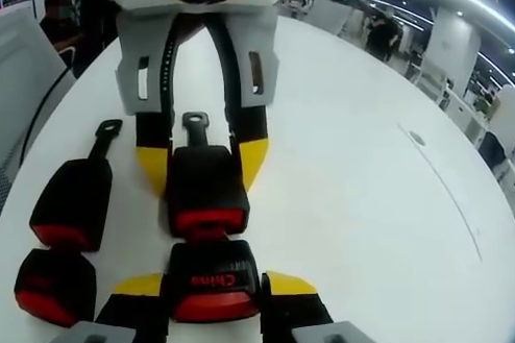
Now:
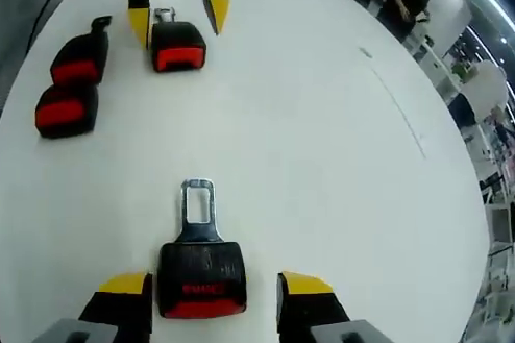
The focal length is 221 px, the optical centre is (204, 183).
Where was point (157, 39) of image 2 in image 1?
[175, 189]
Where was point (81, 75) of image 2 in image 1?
[69, 241]
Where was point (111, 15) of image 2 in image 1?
[122, 118]
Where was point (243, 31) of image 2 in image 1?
[290, 145]
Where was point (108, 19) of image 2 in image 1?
[118, 125]
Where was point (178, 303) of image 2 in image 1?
moved
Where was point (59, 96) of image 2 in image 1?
[38, 285]
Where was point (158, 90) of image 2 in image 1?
hidden
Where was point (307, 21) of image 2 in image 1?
[354, 110]
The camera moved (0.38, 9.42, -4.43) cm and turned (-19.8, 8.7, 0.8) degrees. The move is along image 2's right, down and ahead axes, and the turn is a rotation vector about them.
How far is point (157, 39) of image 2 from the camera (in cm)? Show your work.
Same point in image 1: (175, 189)
Lens distortion: too large to triangulate
Estimated depth ≈ 17.2 cm
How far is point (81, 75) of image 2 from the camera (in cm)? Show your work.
Same point in image 1: (69, 241)
Lens distortion: too large to triangulate
Estimated depth ≈ 15.7 cm
